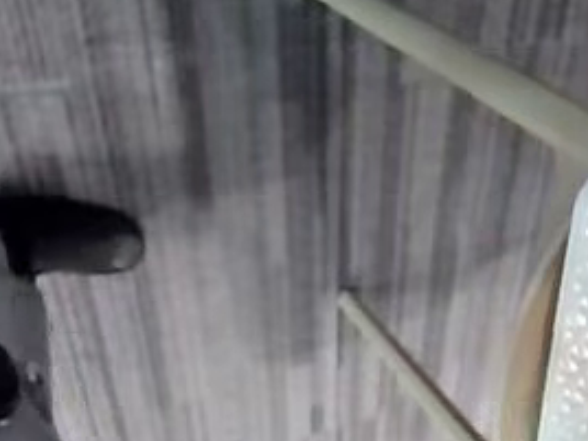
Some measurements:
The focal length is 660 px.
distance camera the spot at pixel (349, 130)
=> 76.1 cm.
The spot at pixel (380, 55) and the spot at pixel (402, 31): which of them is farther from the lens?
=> The spot at pixel (380, 55).
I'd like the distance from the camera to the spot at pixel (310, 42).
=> 71.3 cm.
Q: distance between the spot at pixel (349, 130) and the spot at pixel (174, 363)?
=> 33.4 cm.
